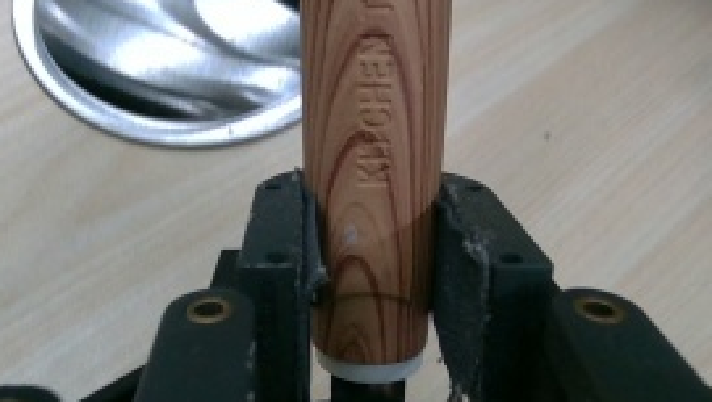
Out of the surface at [342, 137] and the surface at [645, 332], which is closer in? Reply in plain English.
=> Between the surface at [342, 137] and the surface at [645, 332], the one that comes first in depth is the surface at [645, 332].
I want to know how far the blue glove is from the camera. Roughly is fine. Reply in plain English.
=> The camera can't see the blue glove from here.
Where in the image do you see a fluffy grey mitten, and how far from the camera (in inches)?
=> I can't spot any fluffy grey mitten.
